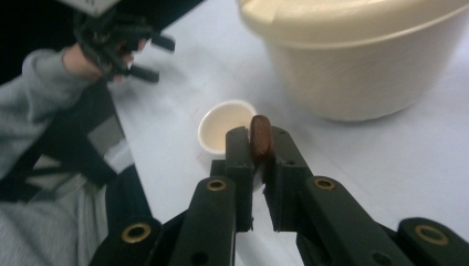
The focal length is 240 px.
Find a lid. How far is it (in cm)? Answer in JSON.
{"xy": [299, 23], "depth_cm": 16.0}
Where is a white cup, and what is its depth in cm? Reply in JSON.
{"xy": [231, 113], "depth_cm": 26.2}
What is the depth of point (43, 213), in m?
0.382
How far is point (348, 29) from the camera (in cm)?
14.9
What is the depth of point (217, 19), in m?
0.487
